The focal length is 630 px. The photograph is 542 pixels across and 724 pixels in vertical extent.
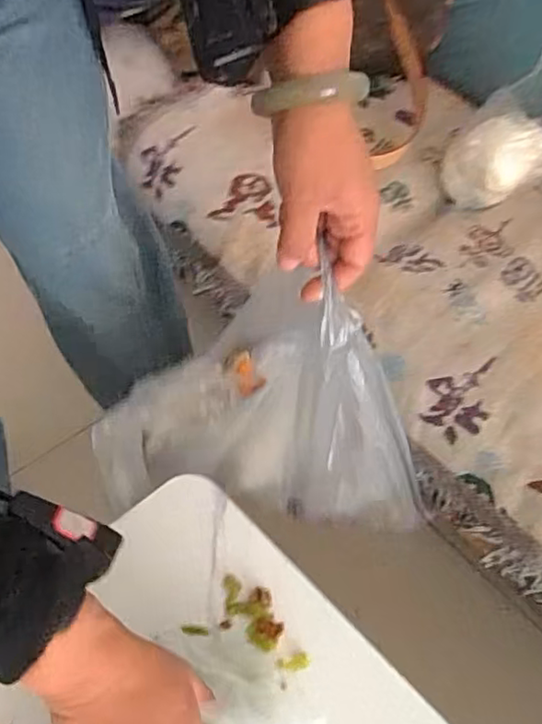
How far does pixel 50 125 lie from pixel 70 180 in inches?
1.86

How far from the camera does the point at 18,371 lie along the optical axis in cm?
115.1

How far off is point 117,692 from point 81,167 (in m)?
0.444

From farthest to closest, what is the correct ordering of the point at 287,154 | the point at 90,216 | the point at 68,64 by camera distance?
the point at 90,216, the point at 68,64, the point at 287,154

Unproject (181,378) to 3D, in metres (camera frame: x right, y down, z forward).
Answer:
(-0.093, 0.019, 0.627)

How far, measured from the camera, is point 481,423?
67.1 centimetres

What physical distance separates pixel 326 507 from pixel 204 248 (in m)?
0.374

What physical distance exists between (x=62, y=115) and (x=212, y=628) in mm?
438

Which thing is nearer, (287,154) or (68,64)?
(287,154)

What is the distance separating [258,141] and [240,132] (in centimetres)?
2.7

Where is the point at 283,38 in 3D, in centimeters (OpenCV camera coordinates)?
(0.3, -17.8, 38.4)

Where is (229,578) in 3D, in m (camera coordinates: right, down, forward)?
(-0.035, 0.178, 0.494)

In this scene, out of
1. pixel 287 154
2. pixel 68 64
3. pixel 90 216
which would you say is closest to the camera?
pixel 287 154

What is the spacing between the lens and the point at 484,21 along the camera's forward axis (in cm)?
98.7

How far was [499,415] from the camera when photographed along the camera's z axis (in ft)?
2.228

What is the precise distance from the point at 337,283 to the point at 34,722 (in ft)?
1.216

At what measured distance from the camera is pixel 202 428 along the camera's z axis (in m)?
0.611

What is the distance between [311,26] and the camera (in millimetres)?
382

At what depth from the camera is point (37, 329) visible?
1.180 metres

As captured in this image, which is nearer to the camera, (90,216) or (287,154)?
(287,154)

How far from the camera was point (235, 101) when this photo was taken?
92.7cm

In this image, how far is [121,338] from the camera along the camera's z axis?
29.63 inches
